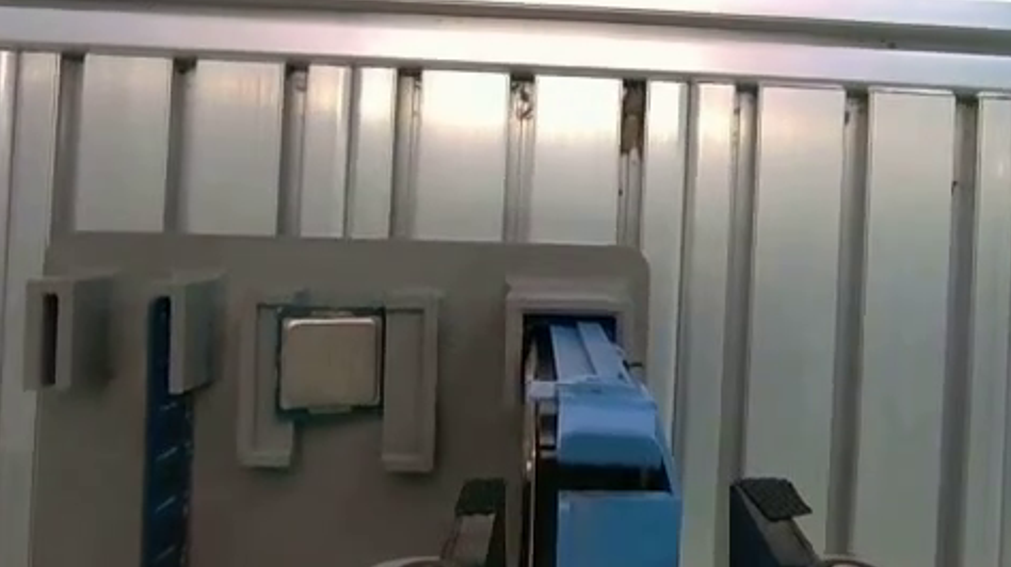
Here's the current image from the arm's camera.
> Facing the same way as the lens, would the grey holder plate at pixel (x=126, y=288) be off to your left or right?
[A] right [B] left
[B] left
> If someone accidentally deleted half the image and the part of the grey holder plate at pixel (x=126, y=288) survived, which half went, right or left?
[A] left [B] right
[B] right
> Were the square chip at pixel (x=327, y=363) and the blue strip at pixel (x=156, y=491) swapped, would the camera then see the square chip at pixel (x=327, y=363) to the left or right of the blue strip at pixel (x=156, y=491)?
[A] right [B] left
[B] left
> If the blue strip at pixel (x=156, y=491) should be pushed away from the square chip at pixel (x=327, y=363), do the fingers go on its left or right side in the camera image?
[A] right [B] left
[A] right
